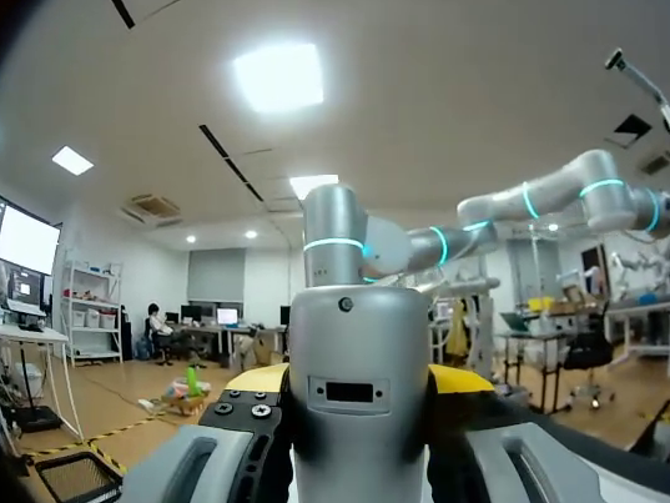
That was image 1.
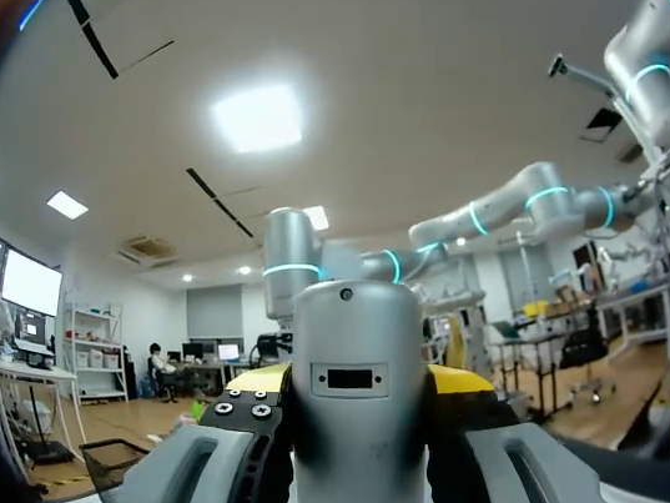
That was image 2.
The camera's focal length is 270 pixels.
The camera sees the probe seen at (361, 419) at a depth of 7 centimetres.
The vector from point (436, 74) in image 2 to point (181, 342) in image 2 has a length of 650 centimetres.
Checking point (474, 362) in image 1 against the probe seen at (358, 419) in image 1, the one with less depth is the probe seen at (358, 419) in image 1.
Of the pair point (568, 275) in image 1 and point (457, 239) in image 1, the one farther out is point (568, 275) in image 1.
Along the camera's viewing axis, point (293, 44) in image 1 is 136 centimetres out.
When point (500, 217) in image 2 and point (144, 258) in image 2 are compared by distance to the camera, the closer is point (500, 217) in image 2.
